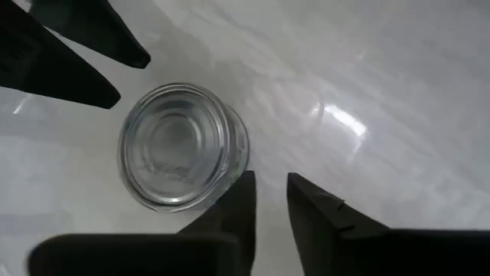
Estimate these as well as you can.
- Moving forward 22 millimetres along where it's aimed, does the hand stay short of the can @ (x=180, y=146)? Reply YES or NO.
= YES
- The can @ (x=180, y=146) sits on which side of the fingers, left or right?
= left
